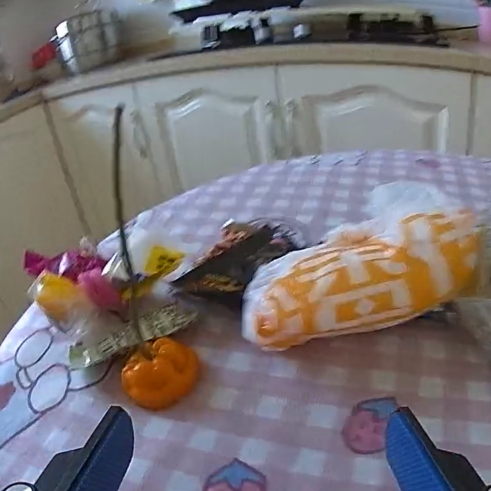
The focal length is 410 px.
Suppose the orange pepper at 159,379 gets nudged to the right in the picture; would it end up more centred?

yes

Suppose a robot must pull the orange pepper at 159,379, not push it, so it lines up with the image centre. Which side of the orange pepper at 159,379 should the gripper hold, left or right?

right

